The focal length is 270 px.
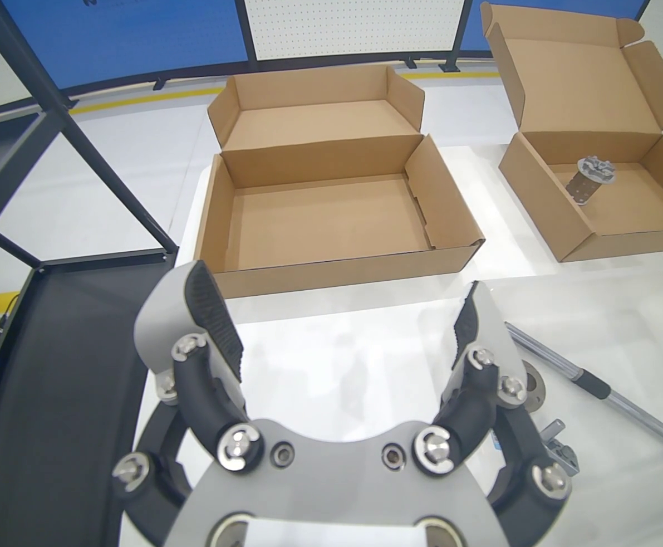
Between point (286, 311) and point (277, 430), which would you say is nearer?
point (277, 430)

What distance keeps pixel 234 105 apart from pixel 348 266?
374 millimetres

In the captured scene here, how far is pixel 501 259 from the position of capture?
1.199ft

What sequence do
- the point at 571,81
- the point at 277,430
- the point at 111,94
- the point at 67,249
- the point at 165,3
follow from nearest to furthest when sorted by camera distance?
the point at 277,430 → the point at 571,81 → the point at 67,249 → the point at 165,3 → the point at 111,94

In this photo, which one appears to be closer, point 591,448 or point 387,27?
point 591,448

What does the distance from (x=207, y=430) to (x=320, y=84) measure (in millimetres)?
572

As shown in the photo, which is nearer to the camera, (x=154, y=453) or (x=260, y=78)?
(x=154, y=453)

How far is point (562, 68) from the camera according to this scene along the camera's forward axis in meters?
0.429

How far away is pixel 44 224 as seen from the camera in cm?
87.3

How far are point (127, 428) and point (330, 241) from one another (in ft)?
1.268

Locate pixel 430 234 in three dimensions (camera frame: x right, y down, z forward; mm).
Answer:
(137, -54, 378)

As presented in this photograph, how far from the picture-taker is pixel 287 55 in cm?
140.8

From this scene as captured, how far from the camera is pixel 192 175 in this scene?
101.1 centimetres

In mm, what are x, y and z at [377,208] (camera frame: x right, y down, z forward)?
(70, -98, 405)

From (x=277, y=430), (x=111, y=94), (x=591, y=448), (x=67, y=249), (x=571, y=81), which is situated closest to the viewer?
(x=277, y=430)

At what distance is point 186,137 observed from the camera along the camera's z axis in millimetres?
1135

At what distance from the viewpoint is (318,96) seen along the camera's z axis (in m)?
0.490

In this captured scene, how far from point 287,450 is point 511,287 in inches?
14.58

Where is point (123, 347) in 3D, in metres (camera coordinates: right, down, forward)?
(-0.340, 0.121, 0.411)

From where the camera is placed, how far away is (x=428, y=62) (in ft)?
5.325

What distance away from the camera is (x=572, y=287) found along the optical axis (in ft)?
1.138

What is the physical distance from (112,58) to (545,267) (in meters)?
1.992

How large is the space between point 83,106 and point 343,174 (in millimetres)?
1781
